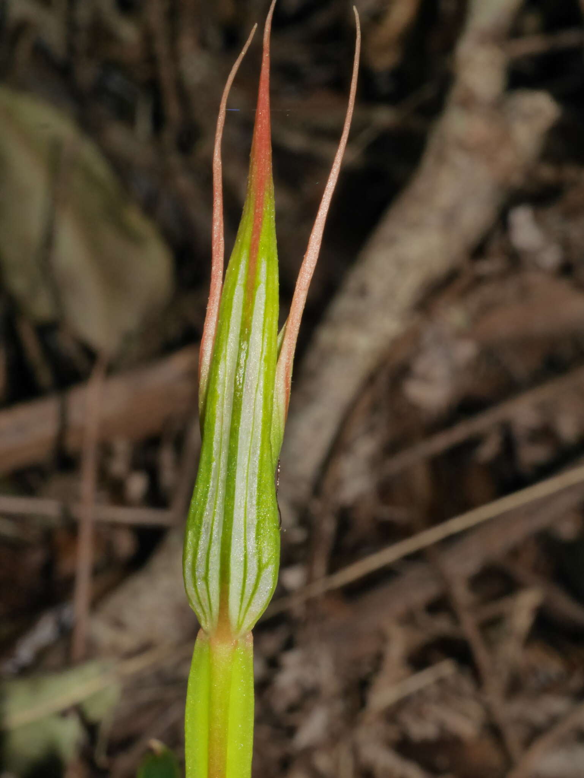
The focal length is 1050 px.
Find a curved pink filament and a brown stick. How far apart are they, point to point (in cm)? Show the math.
Curved pink filament: at (313, 243), depth ~ 8.4 cm
Brown stick: at (87, 510), depth ~ 15.5 cm
Gap across the image ~ 4.4 cm
Depth gap = 15.5 - 8.4 = 7.1 cm
Distance = sqrt(gap across the image**2 + depth gap**2) = sqrt(4.4**2 + 7.1**2) = 8.4 cm
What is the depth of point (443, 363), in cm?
18.5
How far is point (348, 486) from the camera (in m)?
0.172
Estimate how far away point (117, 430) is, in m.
0.179
